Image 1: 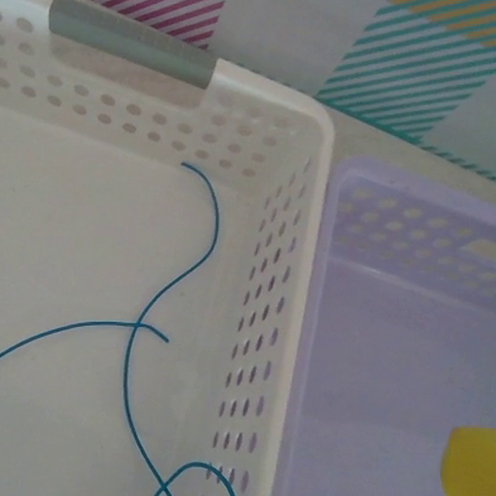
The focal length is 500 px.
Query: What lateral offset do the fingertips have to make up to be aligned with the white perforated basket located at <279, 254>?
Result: Right: 0.044 m
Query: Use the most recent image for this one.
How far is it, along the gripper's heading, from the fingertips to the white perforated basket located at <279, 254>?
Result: 0.155 m
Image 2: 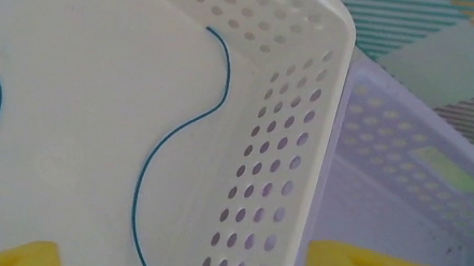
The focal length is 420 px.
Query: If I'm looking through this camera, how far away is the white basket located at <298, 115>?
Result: 0.246 m
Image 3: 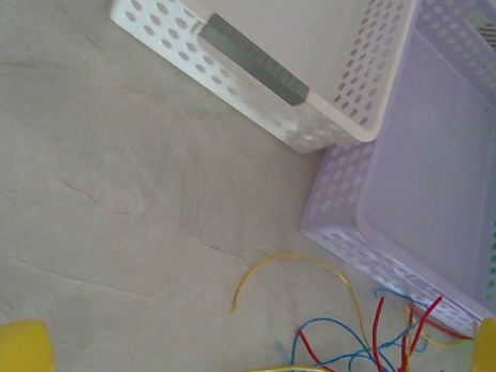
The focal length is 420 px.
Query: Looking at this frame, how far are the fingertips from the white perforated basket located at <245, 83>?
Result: 0.229 m
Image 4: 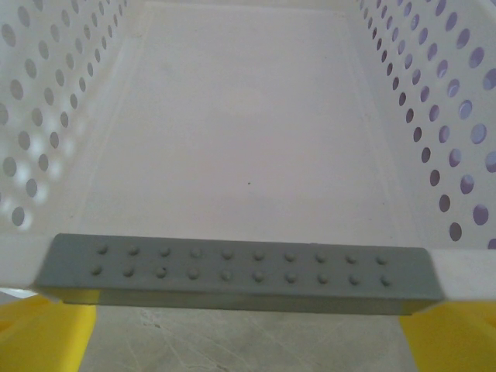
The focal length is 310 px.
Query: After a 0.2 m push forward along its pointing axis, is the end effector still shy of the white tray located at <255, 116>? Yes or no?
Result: No
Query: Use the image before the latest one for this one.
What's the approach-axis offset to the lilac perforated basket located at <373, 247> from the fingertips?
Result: 0.170 m
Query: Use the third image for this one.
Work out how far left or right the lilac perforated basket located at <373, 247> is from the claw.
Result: Right: 0.077 m
